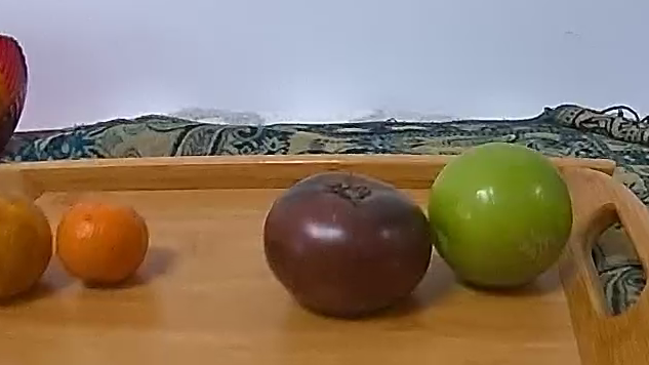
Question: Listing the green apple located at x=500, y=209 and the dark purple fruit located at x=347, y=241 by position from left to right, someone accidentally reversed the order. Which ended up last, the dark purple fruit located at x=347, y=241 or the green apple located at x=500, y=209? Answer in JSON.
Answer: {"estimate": "the dark purple fruit"}

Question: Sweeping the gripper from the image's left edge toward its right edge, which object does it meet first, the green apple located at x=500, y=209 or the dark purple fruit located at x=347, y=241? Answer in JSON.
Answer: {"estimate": "the dark purple fruit"}

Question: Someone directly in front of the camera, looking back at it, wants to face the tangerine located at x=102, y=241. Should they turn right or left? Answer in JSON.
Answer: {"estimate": "right"}

